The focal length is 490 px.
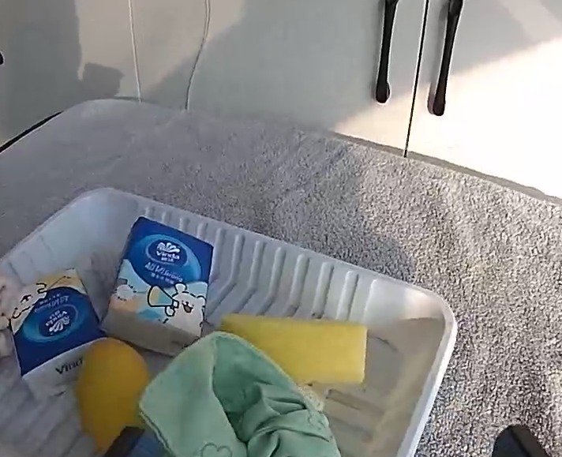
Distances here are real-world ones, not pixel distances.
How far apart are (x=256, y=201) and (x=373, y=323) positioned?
0.156m

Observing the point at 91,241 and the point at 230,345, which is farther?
the point at 91,241

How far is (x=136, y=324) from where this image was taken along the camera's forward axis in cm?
23.8

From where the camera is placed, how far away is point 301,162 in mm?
438

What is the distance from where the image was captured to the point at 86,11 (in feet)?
2.047

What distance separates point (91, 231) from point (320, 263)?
17.8cm

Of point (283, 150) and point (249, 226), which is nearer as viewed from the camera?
point (249, 226)

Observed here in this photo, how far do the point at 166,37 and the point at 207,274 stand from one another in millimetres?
431

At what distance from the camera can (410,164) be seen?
1.418 ft

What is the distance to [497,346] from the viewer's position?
0.862ft

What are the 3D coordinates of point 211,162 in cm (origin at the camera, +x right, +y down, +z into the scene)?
(-6.3, -6.1, 44.0)

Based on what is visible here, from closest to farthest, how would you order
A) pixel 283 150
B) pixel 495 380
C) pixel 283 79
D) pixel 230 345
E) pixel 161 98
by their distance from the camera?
pixel 230 345 → pixel 495 380 → pixel 283 150 → pixel 283 79 → pixel 161 98

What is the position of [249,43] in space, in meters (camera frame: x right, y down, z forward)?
(-0.040, -0.222, 0.549)

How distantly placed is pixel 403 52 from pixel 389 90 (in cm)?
4.6

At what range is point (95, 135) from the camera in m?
0.501

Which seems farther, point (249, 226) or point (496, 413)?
point (249, 226)

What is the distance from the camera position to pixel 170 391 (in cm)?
15.2

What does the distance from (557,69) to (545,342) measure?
0.950 feet

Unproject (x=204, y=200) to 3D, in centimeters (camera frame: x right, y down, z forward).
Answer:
(-6.2, -2.4, 39.0)

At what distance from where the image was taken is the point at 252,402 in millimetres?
160

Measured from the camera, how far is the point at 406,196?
1.296 feet

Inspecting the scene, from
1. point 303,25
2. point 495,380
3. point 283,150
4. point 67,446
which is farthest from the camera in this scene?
point 303,25

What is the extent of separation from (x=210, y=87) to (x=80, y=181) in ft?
0.820
